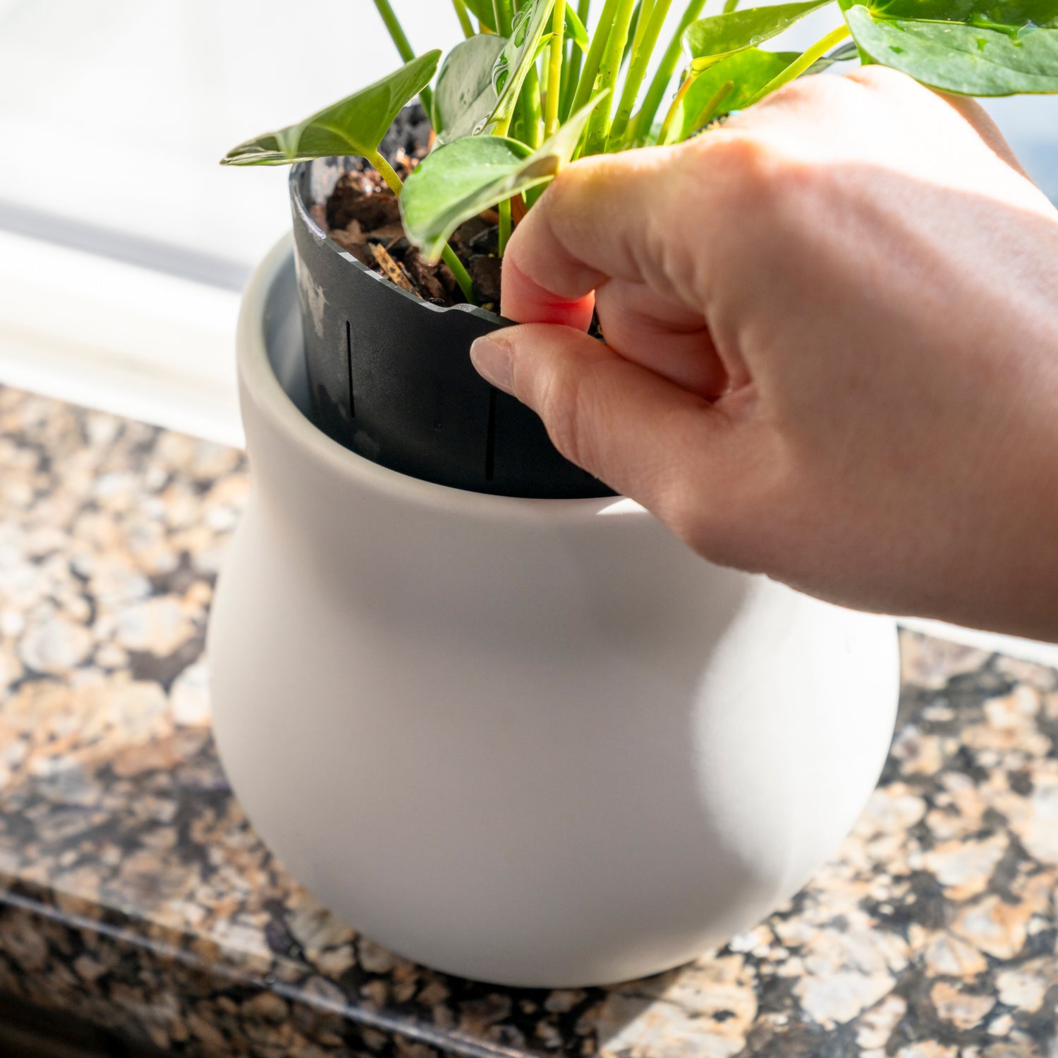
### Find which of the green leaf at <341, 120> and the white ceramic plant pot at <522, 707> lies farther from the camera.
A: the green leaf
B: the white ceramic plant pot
B

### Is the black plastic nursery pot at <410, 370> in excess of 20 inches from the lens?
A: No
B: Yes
A

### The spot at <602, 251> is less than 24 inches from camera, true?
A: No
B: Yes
B

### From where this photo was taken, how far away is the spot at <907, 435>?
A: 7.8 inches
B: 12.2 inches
B

